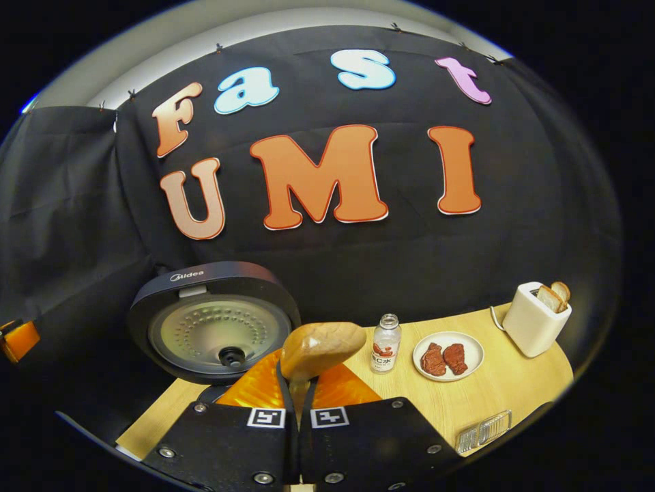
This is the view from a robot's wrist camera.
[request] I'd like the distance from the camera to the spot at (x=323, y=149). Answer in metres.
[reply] 0.559 m from the camera.
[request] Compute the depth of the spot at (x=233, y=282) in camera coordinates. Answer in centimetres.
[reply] The spot at (x=233, y=282) sits about 20.2 cm away.
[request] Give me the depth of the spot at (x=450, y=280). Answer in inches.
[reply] 25.0 in, roughly.
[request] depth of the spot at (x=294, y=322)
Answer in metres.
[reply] Maybe 0.277 m.
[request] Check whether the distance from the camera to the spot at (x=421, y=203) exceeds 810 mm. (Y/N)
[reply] N
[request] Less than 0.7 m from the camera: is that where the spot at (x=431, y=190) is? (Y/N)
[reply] Y
